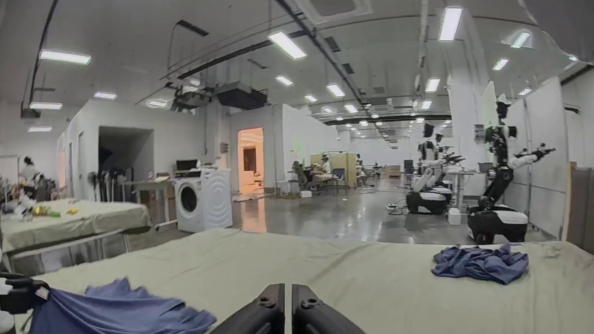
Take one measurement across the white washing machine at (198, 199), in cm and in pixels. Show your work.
Actual span ≈ 79.1 cm
Edge pixels: (175, 202), (231, 197)
Apparent span = √((231 - 175)² + (202 - 197)²) = 56 px
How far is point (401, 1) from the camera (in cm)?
423.2
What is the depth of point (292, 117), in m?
7.634
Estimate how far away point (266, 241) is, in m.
1.078
